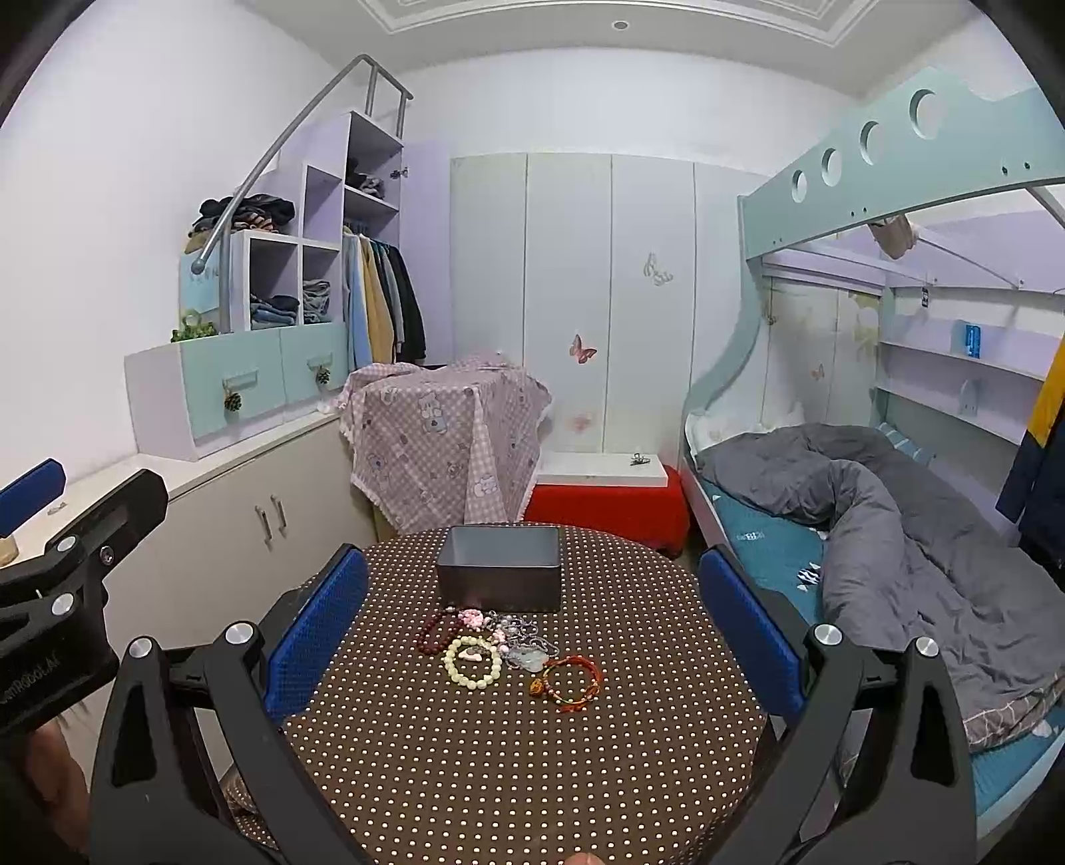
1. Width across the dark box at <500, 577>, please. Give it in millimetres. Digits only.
142
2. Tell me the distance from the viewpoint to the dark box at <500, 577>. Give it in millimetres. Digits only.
443
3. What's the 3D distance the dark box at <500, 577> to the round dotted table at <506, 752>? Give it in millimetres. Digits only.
205
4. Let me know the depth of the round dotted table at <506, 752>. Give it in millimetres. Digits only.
267
